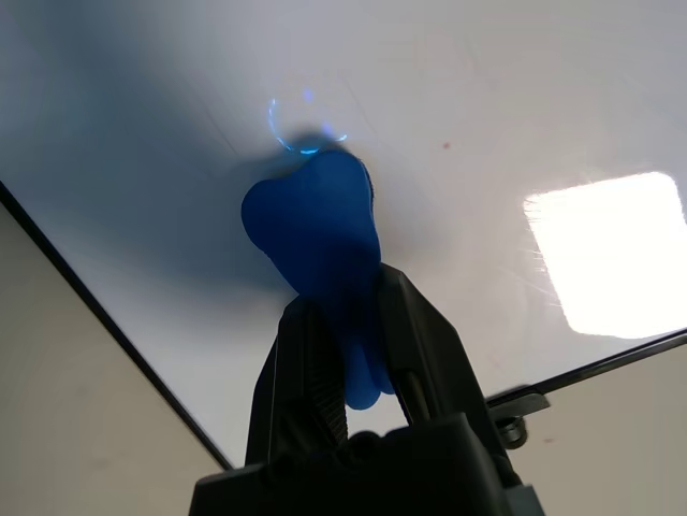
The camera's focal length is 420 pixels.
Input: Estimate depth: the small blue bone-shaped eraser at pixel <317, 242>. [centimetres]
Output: 12.4 centimetres
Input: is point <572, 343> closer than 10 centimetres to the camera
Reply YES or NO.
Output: NO
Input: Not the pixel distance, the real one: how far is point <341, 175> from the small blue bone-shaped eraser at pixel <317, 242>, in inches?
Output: 0.8 inches
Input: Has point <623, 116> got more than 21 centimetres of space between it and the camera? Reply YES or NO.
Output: NO
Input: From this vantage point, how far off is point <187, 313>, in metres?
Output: 0.159 metres
